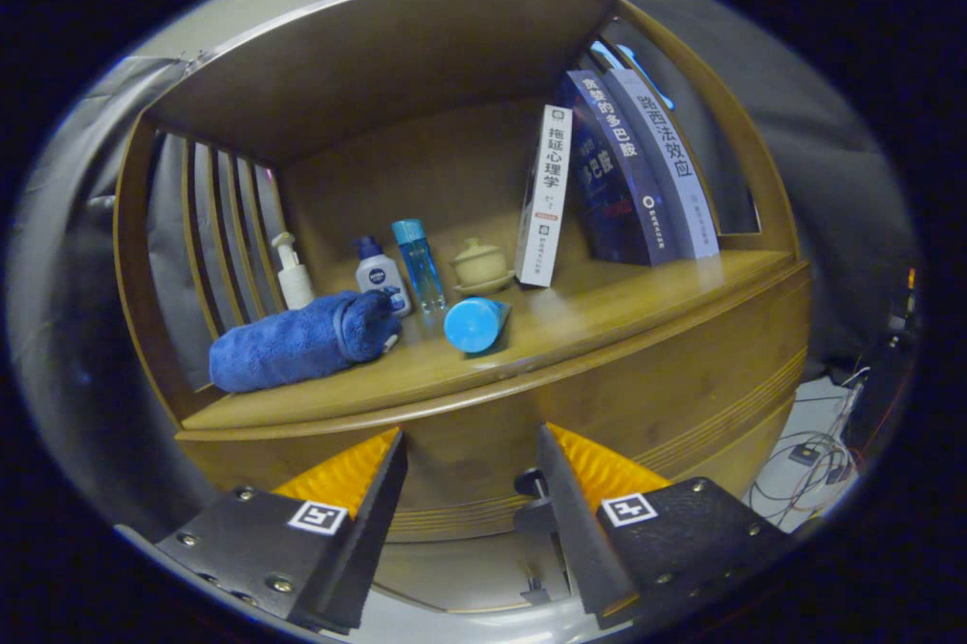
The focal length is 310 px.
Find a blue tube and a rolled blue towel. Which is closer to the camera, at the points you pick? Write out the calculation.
Blue tube: pixel (476, 324), depth ≈ 17.3 cm
Rolled blue towel: pixel (296, 341), depth ≈ 20.8 cm
Compare the depths: 17.3 < 20.8
Closer: blue tube
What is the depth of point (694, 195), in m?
0.219
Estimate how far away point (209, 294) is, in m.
0.249
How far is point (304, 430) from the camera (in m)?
0.146
